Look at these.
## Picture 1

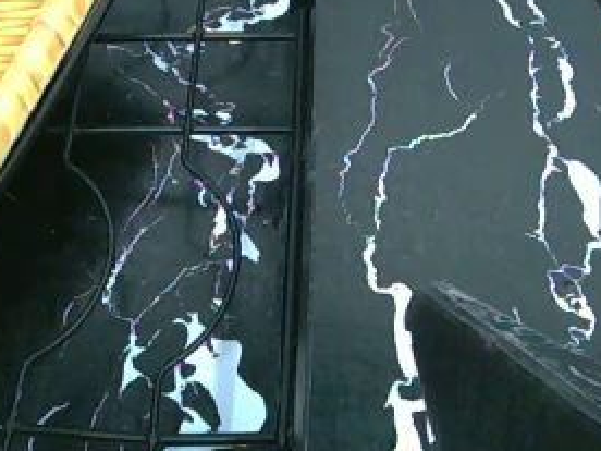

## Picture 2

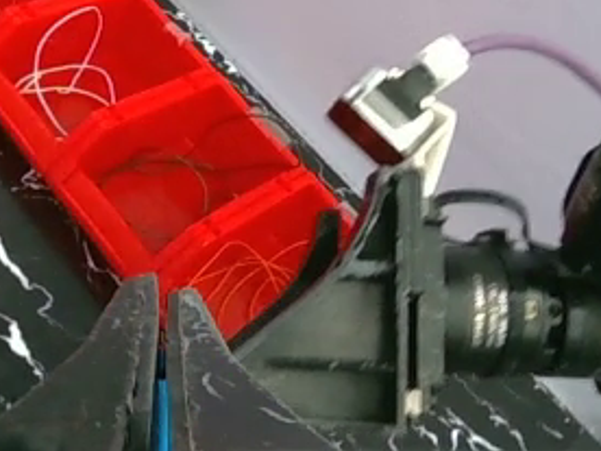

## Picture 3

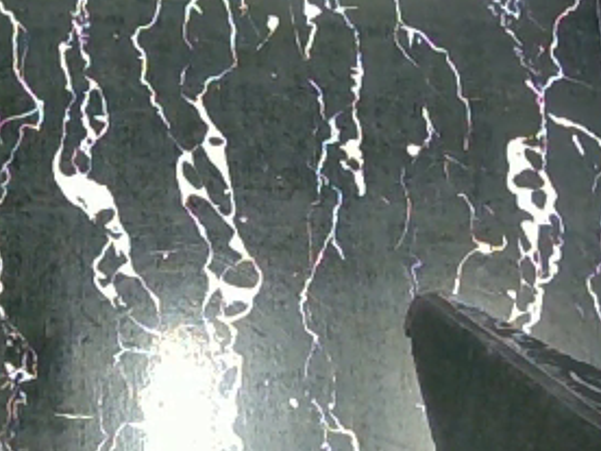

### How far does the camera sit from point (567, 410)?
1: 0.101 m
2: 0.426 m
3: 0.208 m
1

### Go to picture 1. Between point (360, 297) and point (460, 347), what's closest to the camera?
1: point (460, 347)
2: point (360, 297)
1

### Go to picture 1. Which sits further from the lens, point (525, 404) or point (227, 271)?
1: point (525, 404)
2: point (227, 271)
2

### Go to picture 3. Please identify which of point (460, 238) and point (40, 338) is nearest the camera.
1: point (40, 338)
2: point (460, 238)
1

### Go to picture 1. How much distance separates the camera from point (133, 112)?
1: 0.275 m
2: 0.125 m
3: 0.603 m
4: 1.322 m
1

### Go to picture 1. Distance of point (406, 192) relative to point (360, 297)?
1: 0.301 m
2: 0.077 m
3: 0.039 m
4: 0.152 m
3

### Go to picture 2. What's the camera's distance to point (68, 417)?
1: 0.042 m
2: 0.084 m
2

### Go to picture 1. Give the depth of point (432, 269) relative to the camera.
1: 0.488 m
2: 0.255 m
2

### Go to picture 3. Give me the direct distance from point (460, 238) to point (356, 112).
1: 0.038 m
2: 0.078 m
2

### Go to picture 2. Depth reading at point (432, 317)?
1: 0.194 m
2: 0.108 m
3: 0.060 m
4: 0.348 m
4

